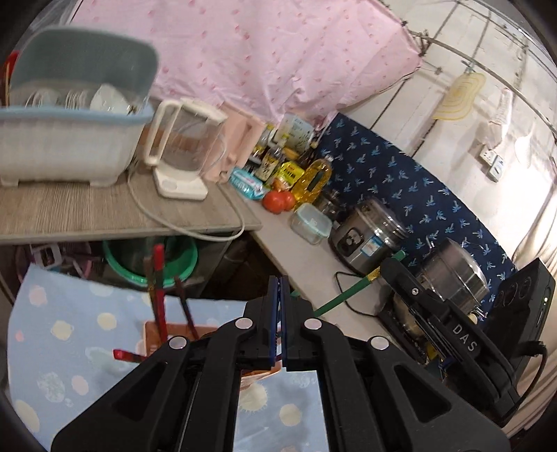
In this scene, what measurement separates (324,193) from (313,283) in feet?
1.70

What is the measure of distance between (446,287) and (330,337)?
0.68m

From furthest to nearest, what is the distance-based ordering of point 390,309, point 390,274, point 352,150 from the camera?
point 352,150, point 390,309, point 390,274

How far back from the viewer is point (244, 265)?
82.3 cm

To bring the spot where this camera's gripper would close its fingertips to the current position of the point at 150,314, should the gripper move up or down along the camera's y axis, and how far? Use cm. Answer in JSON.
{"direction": "down", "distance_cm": 11.7}

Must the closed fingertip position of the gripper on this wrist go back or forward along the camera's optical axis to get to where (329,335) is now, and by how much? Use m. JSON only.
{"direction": "back", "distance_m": 0.061}

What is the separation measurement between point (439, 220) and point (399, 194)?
231mm

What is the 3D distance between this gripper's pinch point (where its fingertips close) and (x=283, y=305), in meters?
0.04

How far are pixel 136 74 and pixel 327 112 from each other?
37.07 inches

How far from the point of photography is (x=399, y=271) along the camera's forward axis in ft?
0.48

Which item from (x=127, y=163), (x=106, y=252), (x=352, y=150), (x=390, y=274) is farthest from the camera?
(x=352, y=150)

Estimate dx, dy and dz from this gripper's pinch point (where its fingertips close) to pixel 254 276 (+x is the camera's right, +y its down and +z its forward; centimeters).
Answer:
(-9.3, 15.5, 65.9)

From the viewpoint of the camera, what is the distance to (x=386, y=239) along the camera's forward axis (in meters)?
0.70

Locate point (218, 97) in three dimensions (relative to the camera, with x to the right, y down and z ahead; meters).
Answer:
(-0.209, -0.440, 0.619)

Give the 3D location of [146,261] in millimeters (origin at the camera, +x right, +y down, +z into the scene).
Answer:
(-108, 29, 148)

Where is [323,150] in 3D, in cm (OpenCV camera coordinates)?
(25.1, -42.8, 114.1)

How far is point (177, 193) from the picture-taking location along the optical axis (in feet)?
1.52

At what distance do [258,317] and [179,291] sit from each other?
0.12 metres

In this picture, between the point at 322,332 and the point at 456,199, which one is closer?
the point at 322,332

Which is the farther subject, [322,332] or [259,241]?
[259,241]

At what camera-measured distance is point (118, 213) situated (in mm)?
335

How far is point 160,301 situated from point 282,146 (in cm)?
95.0

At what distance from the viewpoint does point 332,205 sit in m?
0.96

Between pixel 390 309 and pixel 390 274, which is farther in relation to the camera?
pixel 390 309

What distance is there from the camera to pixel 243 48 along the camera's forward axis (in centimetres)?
50.8

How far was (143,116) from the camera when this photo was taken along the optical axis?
303mm

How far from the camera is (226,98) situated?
0.65m
